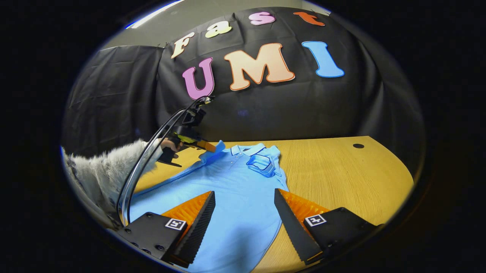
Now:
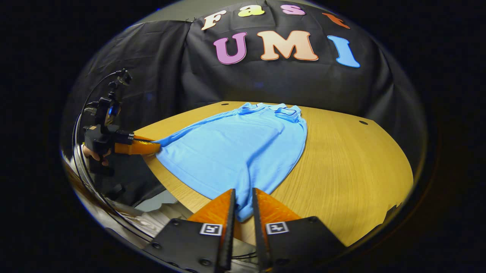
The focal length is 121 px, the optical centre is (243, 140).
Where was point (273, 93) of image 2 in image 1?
[250, 130]
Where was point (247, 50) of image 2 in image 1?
[215, 81]
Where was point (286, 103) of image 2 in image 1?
[266, 139]
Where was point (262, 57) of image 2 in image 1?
[232, 87]
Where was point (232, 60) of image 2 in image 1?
[202, 95]
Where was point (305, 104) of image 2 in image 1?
[288, 137]
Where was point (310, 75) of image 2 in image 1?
[289, 100]
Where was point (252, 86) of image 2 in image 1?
[226, 123]
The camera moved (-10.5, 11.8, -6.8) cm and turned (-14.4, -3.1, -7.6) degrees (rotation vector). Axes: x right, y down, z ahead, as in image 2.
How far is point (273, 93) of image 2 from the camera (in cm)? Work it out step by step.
Same point in image 1: (250, 130)
Lens distortion: too large to triangulate
Estimated depth ≈ 75.0 cm
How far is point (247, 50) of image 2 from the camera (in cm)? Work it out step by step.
Same point in image 1: (215, 81)
Lens distortion: too large to triangulate
Estimated depth ≈ 62.1 cm
